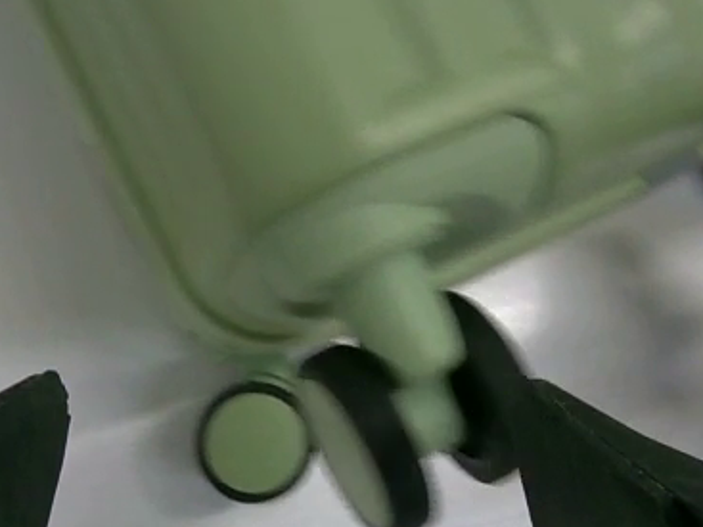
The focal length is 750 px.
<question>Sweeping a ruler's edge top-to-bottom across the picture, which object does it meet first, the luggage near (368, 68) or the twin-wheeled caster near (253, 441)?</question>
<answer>the luggage</answer>
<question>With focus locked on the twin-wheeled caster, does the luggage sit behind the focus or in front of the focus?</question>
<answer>in front of the focus</answer>
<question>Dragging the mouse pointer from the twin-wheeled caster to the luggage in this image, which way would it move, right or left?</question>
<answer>right</answer>
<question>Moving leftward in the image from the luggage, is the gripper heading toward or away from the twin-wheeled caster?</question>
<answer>toward</answer>
